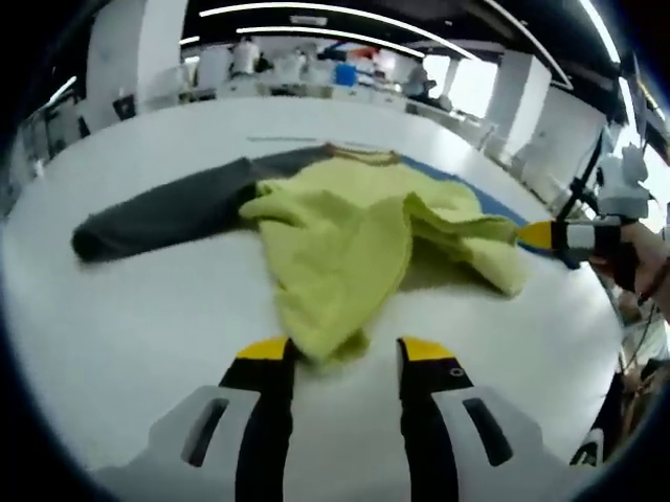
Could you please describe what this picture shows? A wide-angle view from a gripper shows a yellow-green garment with a dark grey sleeve and a blue sleeve spread on a white table, with another yellow-tipped gripper at the right and a bright office-like room behind.
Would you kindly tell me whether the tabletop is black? No, the tabletop is white.
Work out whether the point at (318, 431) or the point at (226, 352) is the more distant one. the point at (226, 352)
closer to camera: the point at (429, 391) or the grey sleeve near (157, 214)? the point at (429, 391)
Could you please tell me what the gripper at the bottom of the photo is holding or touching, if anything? It does not appear to be holding anything, as its jaws are open near the fabric.
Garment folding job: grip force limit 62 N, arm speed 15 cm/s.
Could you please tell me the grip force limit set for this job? 62 N
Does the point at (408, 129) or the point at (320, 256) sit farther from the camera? the point at (408, 129)
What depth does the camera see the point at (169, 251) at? about 14.7 centimeters
